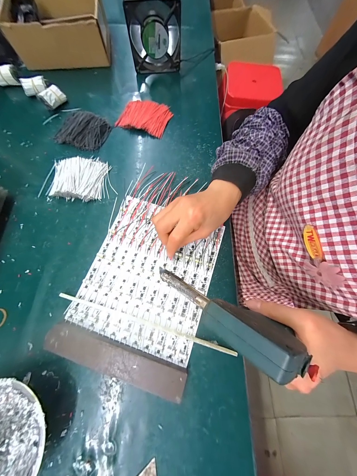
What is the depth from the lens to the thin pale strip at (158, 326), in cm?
24.9
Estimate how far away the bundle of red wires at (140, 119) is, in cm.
38.9
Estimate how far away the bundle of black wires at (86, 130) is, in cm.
37.2
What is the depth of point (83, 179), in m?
0.323
